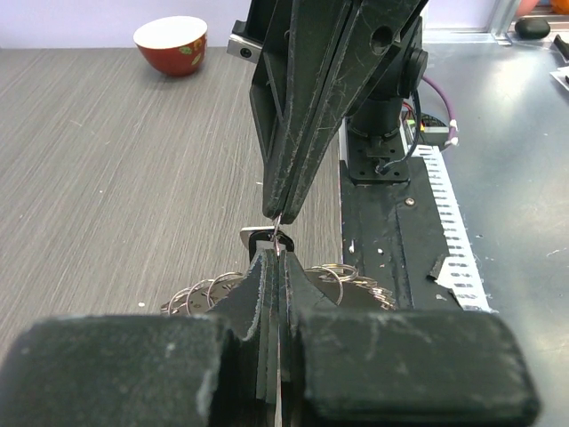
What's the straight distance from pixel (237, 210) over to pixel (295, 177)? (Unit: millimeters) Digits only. 258
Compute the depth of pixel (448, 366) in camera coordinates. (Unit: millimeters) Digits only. 31
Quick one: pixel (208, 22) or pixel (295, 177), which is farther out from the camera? pixel (208, 22)
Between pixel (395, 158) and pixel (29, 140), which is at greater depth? pixel (29, 140)
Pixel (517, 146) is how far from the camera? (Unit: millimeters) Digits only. 439
